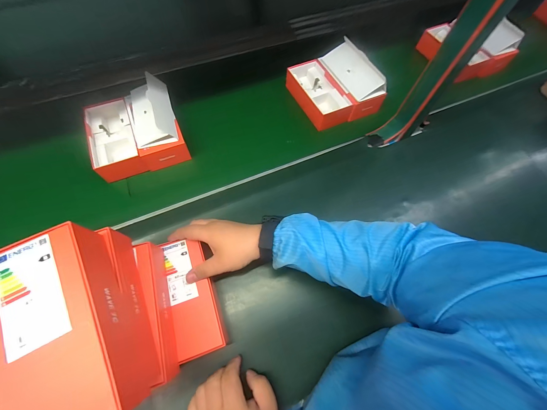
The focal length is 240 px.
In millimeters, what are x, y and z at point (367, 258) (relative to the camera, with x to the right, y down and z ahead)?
(126, 72, 325)

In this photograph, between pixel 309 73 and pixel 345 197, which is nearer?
pixel 345 197

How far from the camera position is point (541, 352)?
0.143 m

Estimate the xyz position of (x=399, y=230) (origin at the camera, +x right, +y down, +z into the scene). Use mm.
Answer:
(171, 34, 330)

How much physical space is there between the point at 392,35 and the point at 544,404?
1445mm

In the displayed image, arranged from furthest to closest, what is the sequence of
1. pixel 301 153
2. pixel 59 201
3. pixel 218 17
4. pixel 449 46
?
pixel 218 17
pixel 59 201
pixel 301 153
pixel 449 46

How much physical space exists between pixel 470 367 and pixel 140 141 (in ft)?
1.879

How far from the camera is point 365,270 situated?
328 mm

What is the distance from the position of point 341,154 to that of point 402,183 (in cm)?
15.3

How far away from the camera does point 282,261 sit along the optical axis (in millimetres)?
357

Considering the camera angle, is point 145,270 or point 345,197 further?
point 345,197

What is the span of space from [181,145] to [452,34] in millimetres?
520

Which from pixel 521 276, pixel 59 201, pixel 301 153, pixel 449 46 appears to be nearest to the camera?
pixel 521 276

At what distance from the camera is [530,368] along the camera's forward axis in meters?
0.141

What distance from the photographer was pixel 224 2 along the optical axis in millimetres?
1085

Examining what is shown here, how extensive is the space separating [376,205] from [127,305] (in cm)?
48.2

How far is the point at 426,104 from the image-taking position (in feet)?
1.580

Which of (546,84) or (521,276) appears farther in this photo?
(546,84)

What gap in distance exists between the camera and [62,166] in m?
0.982

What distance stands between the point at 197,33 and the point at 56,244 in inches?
50.08

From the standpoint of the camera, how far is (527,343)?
0.149 meters

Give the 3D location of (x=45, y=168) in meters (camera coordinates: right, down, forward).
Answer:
(-0.902, -0.146, 0.957)

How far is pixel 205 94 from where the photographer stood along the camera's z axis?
1229 mm
